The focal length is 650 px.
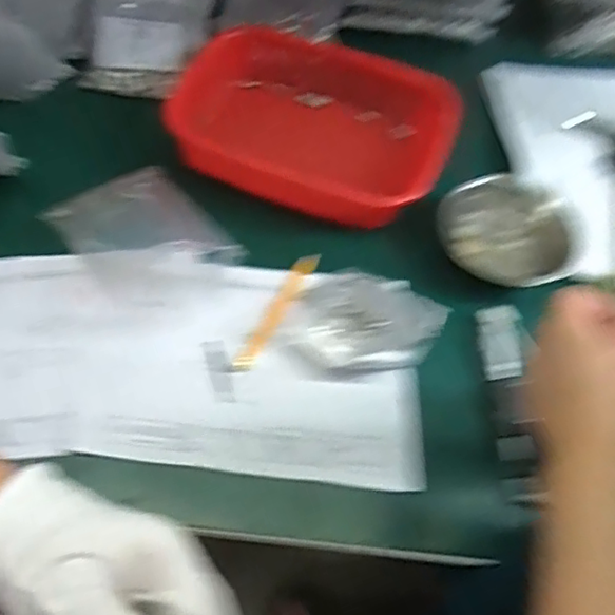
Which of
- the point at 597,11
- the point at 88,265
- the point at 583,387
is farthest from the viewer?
the point at 597,11

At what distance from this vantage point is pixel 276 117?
2.554 feet

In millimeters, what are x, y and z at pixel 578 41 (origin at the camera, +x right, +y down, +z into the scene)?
(328, -331, 843)

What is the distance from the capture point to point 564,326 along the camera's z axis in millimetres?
426

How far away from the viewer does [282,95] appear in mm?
771

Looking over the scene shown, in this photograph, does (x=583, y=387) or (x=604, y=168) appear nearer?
(x=583, y=387)

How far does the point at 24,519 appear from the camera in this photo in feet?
0.812

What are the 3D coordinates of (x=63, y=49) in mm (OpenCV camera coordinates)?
(-288, -306, 708)

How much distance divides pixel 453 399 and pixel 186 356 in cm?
24.5

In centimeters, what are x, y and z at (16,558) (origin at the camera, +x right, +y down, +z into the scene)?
(-10.9, 9.4, 23.6)

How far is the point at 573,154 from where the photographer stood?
2.536 ft

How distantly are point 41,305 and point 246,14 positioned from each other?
44.9cm

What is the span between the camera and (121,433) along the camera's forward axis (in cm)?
56.5

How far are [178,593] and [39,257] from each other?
464 millimetres

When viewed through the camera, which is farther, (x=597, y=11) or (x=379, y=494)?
(x=597, y=11)

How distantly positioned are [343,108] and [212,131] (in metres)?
0.159

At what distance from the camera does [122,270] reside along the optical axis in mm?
630

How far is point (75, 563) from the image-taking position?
0.239 m

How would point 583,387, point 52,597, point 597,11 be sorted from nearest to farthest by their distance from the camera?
point 52,597, point 583,387, point 597,11

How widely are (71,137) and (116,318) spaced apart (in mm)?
240

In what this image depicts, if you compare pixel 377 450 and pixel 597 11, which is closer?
pixel 377 450

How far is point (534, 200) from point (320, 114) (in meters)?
0.261

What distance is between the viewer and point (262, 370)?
2.008ft
